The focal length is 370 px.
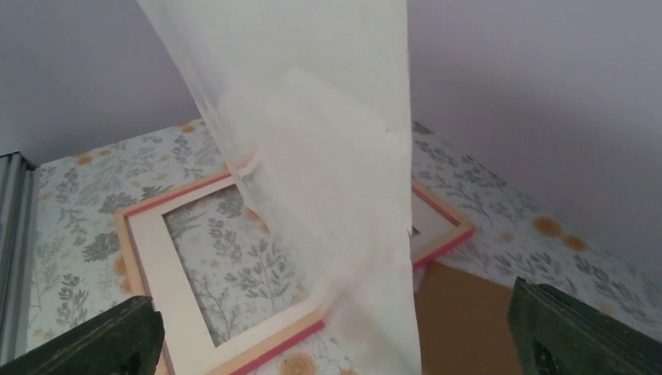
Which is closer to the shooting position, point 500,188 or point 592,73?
point 592,73

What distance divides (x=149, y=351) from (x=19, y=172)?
807 millimetres

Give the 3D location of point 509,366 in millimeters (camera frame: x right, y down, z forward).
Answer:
(190, 190, 389)

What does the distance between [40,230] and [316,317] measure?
465 millimetres

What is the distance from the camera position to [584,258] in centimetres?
49.3

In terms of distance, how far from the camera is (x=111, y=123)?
2.550 ft

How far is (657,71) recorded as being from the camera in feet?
1.265

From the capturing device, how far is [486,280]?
1.542 feet

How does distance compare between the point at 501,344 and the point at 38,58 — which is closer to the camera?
the point at 501,344

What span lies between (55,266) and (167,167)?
239mm

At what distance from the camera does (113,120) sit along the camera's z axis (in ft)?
2.540

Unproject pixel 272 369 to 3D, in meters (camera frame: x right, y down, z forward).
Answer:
(-0.063, 0.197, 0.395)

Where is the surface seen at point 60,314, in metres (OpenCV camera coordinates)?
(-0.340, 0.160, 0.454)

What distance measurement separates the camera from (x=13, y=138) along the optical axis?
71.2cm

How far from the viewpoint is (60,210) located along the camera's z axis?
1.965ft

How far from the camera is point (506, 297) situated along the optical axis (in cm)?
45.1

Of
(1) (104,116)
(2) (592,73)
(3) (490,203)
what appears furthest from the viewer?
(1) (104,116)

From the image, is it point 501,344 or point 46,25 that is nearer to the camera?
point 501,344

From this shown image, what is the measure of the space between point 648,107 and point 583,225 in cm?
18.7

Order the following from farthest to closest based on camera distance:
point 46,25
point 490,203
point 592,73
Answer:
point 46,25, point 490,203, point 592,73

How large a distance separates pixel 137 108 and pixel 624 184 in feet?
2.844

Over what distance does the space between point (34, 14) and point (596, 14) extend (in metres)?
0.845

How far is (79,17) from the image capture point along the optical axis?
0.649 meters
